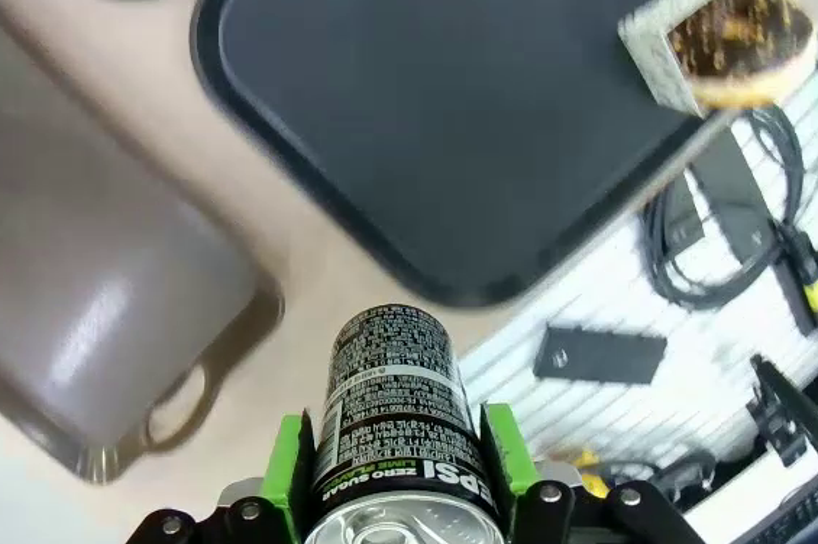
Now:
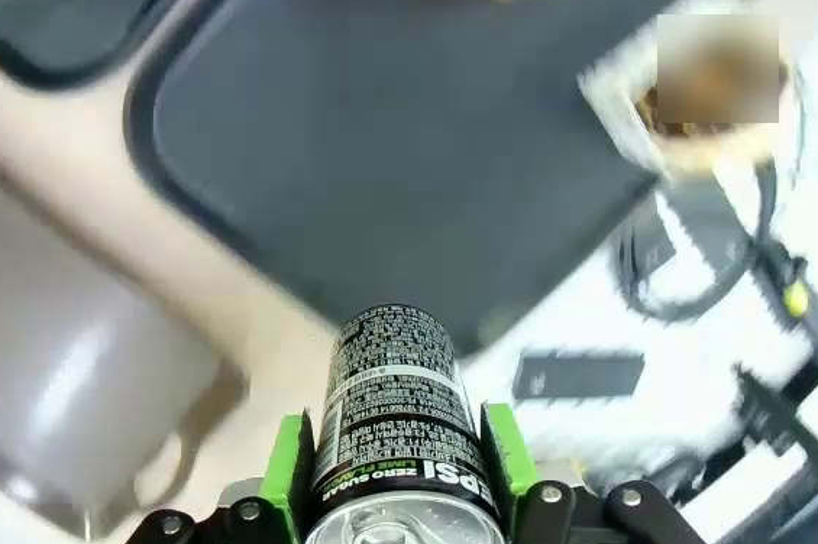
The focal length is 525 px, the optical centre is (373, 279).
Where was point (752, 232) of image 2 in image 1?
[778, 216]
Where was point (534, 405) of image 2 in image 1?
[555, 385]
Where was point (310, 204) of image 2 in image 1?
[364, 125]
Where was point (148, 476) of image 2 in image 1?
[166, 413]
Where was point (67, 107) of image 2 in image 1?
[136, 17]
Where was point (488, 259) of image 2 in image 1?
[530, 197]
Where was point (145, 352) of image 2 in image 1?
[181, 268]
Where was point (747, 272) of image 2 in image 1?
[771, 267]
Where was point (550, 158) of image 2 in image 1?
[593, 103]
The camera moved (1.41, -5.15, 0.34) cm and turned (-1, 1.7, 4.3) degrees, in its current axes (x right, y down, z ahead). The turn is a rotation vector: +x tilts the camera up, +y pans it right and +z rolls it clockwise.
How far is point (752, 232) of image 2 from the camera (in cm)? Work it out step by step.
Same point in image 1: (778, 216)
Lens distortion: too large to triangulate
Estimated depth ≈ 46.6 cm
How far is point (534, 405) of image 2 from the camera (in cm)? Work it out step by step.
Same point in image 1: (555, 385)
Lens distortion: too large to triangulate
Estimated depth ≈ 55.1 cm
